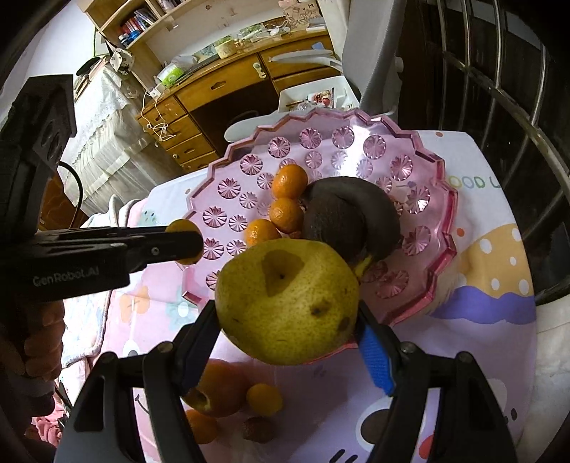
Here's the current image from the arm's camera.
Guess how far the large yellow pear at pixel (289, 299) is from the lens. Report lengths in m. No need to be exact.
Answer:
Depth: 0.08 meters.
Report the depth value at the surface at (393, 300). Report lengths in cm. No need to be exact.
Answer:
Looks like 13 centimeters.
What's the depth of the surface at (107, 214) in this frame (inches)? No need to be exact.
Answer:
29 inches, roughly.
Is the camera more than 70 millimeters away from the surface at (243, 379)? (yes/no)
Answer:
yes
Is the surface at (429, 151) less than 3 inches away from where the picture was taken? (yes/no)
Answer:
no
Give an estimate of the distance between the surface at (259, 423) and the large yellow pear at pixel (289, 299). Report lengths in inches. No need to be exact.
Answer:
Just about 6 inches.
